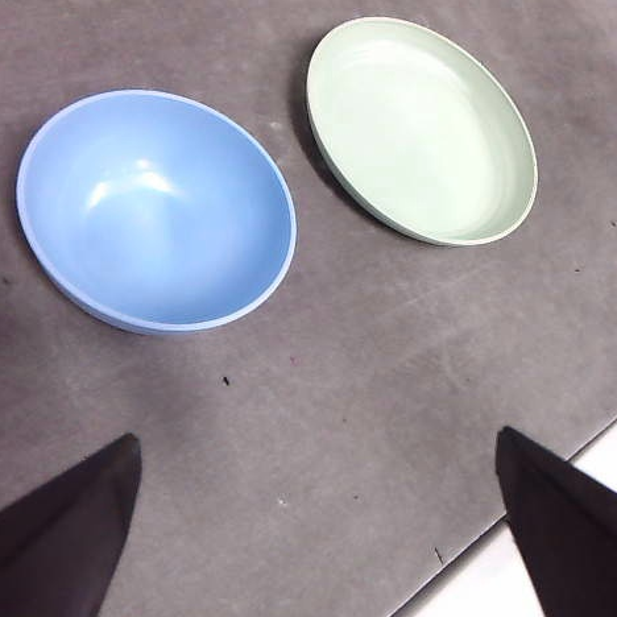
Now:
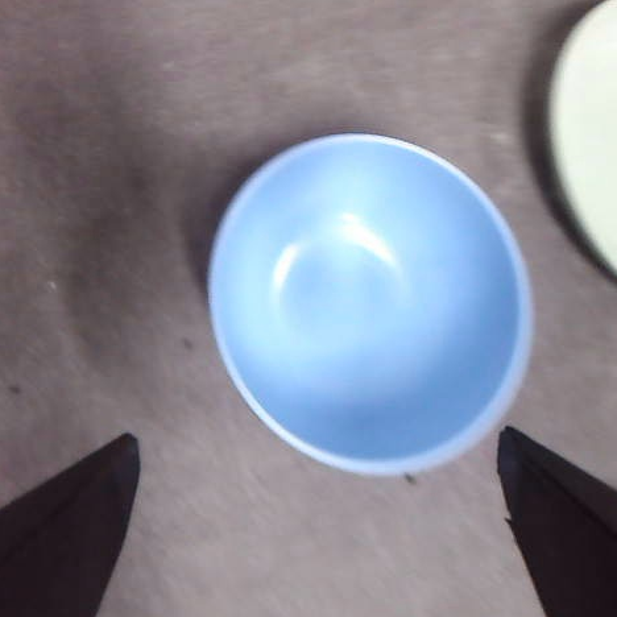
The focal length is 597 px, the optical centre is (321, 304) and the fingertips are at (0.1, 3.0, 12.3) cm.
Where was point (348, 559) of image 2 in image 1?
[177, 451]
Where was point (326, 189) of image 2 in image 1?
[119, 138]
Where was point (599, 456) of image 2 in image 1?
[384, 354]
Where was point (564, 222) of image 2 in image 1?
[334, 184]
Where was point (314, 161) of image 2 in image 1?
[102, 109]
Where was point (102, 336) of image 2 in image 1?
out of view
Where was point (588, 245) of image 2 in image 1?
[353, 197]
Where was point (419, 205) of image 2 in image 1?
[202, 150]
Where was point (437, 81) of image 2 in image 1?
[217, 84]
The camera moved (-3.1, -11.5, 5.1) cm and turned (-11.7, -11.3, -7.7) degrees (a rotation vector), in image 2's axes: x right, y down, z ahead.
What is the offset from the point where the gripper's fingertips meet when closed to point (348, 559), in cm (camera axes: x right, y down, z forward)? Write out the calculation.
Match in image 1: (177, 451)
Lens distortion: small
Corrected for the turn = (177, 451) rotated by (11.7, 11.3, 7.7) degrees = (290, 312)
Disparity in y = 312 - 559 = -247 px
Pixels from centre = 312 - 304 = 8 px
Depth = (focal length × move down - pixels from centre × move ahead) / disparity = (597 × (-11.5) - 8 × 5.1) / (-247) = (-6865.5 - 40.8) / (-247) = -6906.3 / (-247) = 28.0 cm
Right of the camera = (x - centre x) × depth / focal length = (348 - 321) × 28.0 / 597 = 1.3 cm
Down from the camera = (y - centre y) × depth / focal length = (559 - 304) × 28.0 / 597 = 12.0 cm
Offset = (right, down, depth) - fingertips = (1.3, 12.0, 28.0) - (0.1, 3.0, 12.3) = (1.2, 9.0, 15.7) cm
Would closing now pinch that exact spot? no
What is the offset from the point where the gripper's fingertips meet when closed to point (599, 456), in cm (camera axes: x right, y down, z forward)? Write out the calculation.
Match in image 1: (384, 354)
Lens distortion: small
Corrected for the turn = (384, 354) rotated by (11.7, 11.3, 7.7) degrees = (508, 248)
Disparity in y = 248 - 456 = -208 px
Pixels from centre = 248 - 304 = -56 px
Depth = (focal length × move down - pixels from centre × move ahead) / disparity = (597 × (-11.5) - (-56) × 5.1) / (-208) = (-6865.5 - (-285.6)) / (-208) = -6579.9 / (-208) = 31.6 cm
Right of the camera = (x - centre x) × depth / focal length = (599 - 321) × 31.6 / 597 = 14.7 cm
Down from the camera = (y - centre y) × depth / focal length = (456 - 304) × 31.6 / 597 = 8.0 cm
Offset = (right, down, depth) - fingertips = (14.7, 8.0, 31.6) - (0.1, 3.0, 12.3) = (14.6, 5.0, 19.3) cm
Would closing now pinch that exact spot? no
